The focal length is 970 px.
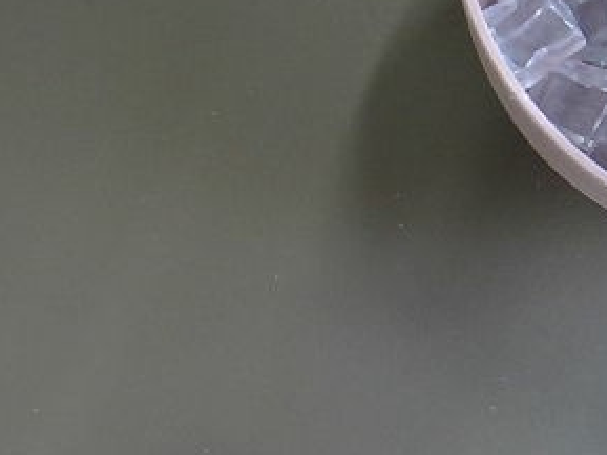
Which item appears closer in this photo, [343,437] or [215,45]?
[343,437]

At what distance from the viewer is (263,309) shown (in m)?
0.357

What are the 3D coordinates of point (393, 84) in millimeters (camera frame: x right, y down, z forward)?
(34, -53, 372)

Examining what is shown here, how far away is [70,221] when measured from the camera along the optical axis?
1.208ft

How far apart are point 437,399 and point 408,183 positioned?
81mm

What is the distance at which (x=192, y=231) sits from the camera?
36.5 centimetres

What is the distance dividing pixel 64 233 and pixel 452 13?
16.9 centimetres

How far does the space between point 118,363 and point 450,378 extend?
0.122 metres

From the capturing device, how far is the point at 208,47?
380mm

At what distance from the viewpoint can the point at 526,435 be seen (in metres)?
0.341

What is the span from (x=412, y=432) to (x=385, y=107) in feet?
0.400

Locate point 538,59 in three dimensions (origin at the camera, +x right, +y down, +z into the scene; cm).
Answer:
(7.3, -5.2, 30.6)

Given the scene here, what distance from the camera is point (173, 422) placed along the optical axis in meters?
0.350

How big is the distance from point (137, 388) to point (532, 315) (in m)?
0.147

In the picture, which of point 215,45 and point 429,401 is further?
point 215,45

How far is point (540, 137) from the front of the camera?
280 millimetres

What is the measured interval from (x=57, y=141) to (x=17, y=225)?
3.5 cm

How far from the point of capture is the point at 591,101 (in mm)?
311

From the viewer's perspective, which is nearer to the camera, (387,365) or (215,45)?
(387,365)

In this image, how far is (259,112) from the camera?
1.224 ft

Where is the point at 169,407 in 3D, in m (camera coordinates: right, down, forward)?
(-0.049, 0.066, 0.351)
